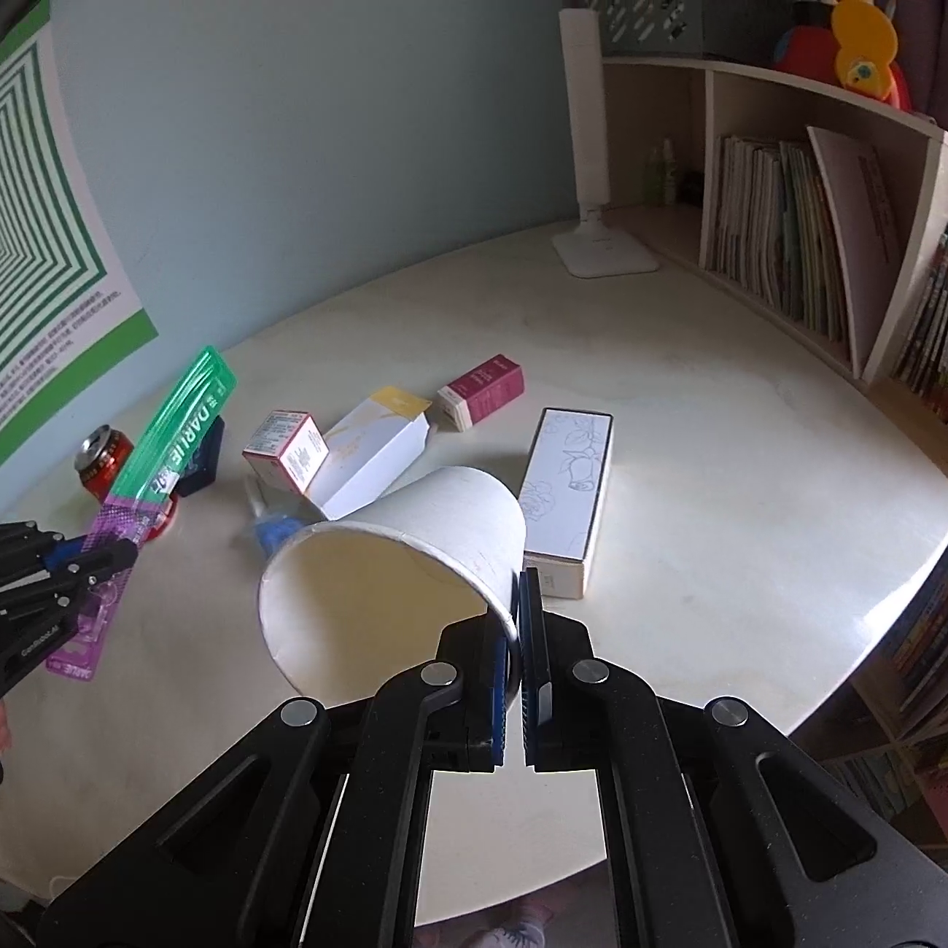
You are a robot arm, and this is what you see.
<question>Length of the pink-and-white box seen at <493, 383> (longest side)?
(A) 3.8 cm
(B) 13.6 cm
(C) 7.2 cm
(D) 25.5 cm</question>
<answer>C</answer>
<question>The pink-and-white box seen at <493, 383> less wide than 2 cm?
(A) No
(B) Yes</question>
<answer>A</answer>
<question>Pick the farther one: the small carton seen at <380, 439> or the white carton seen at <286, 449>.
(A) the white carton
(B) the small carton</question>
<answer>B</answer>
<question>Compute the depth of the pink-and-white box seen at <493, 383> in camera coordinates.
(A) 62.7 cm
(B) 35.2 cm
(C) 111.5 cm</question>
<answer>B</answer>
